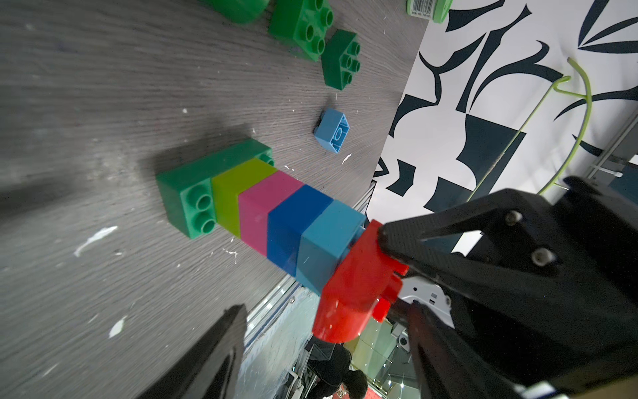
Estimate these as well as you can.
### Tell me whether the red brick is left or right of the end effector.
right

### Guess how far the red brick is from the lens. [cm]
approx. 8.7 cm

